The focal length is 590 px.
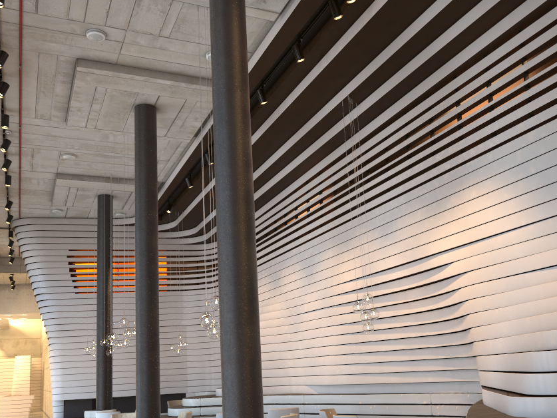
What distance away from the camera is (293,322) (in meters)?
12.3

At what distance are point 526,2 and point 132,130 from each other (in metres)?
7.19

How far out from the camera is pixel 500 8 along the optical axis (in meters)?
7.04

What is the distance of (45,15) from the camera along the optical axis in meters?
8.01

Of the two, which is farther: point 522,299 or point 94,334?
point 94,334

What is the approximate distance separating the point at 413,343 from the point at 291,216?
461 cm

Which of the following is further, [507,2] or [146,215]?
[146,215]

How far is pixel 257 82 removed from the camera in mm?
9612

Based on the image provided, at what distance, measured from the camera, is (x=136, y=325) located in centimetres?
932

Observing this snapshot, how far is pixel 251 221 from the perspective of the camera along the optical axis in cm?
562

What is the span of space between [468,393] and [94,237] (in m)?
12.4

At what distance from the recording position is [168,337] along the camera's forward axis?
17277 mm

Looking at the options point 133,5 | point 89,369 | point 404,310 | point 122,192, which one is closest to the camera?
point 133,5

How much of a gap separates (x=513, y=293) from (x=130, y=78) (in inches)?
255

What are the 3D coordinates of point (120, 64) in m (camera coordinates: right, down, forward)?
(-2.43, -2.21, 9.29)

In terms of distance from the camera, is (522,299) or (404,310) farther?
(404,310)

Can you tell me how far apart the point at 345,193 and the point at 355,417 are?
446 centimetres

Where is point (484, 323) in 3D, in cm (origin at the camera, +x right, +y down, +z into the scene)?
(253, 141, 707)

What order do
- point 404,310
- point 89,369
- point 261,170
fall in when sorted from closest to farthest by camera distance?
point 404,310, point 261,170, point 89,369

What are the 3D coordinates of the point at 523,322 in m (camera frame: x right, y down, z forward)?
(2.57, 1.19, 6.03)

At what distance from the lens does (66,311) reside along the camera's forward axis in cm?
1700

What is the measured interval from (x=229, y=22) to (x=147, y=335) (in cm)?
523

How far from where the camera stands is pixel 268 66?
9.17 metres
